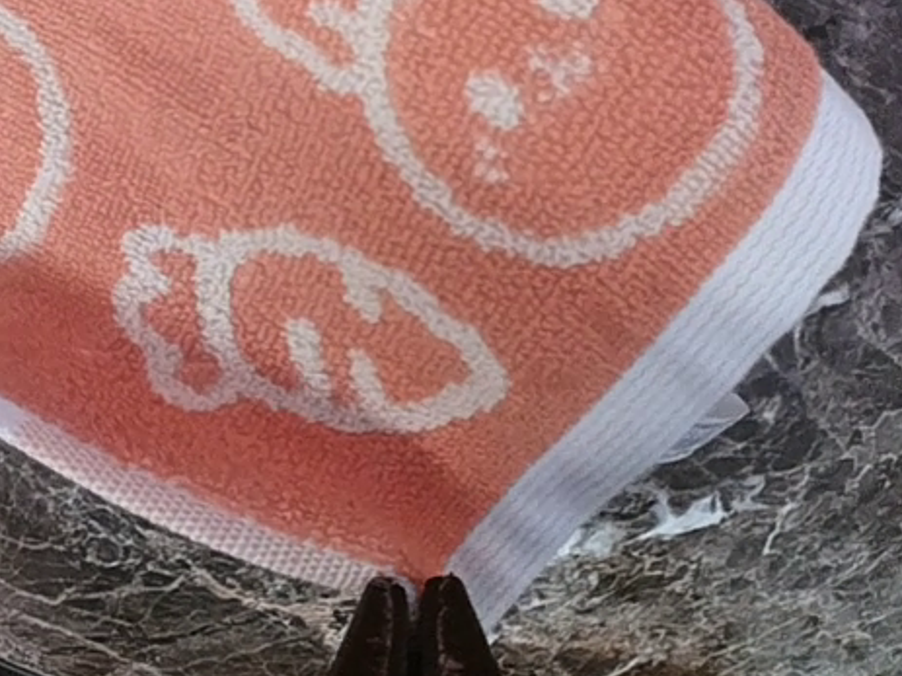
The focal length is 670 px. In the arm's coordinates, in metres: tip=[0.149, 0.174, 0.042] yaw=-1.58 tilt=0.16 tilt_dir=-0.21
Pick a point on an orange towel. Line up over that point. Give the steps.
Orange towel: at (318, 176)
Spot straight below the gripper: (409, 529)
Error right in the picture ≈ -0.013 m
Error up in the picture ≈ 0.061 m
Picture right, in the arm's axes = (cos(yaw), sin(yaw)) = (cos(-1.58), sin(-1.58)) = (-0.009, -1.000)
Picture up, in the arm's axes = (-sin(yaw), cos(yaw)) = (1.000, -0.009)
Move = error right × picture right + error up × picture up = -0.013 × (-0.009, -1.000) + 0.061 × (1.000, -0.009) = (0.061, 0.012) m
Target = tip + move = (0.149, 0.174) + (0.061, 0.012) = (0.210, 0.186) m
Length of the move = √(0.061² + 0.012²) = 0.062 m
Lined up to begin with (within 0.02 m)? 0.062 ≥ 0.02, so no
